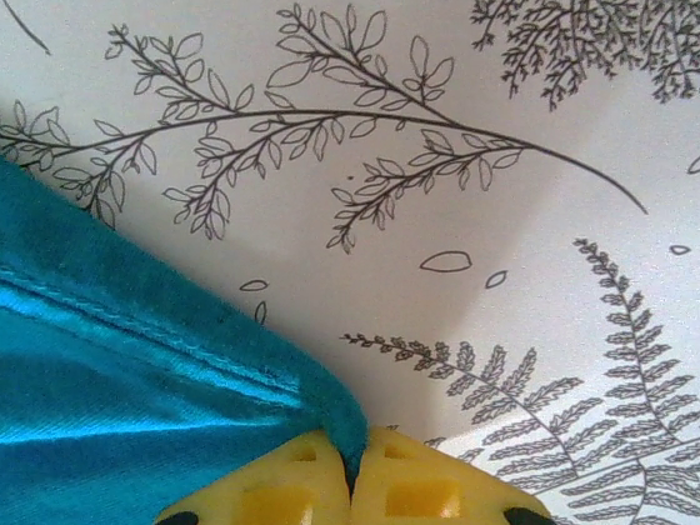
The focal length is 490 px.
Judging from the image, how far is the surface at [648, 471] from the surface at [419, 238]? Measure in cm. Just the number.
6.8
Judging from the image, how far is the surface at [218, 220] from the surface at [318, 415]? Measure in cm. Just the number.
4.0
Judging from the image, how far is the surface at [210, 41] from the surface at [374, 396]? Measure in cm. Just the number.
6.7
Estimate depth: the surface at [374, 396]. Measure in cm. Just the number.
9.3
